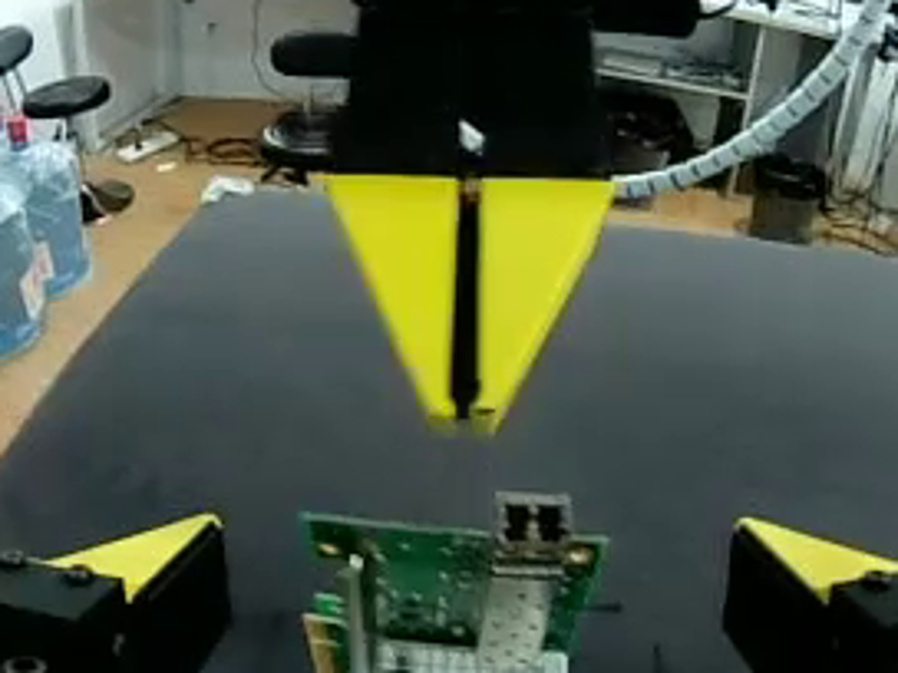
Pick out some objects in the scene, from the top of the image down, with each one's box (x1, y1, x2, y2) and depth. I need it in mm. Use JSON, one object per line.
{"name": "black stool", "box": [261, 33, 353, 185], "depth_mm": 1860}
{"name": "black trash can", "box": [749, 155, 829, 244], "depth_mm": 2207}
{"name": "green circuit board", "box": [304, 495, 607, 653], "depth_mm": 149}

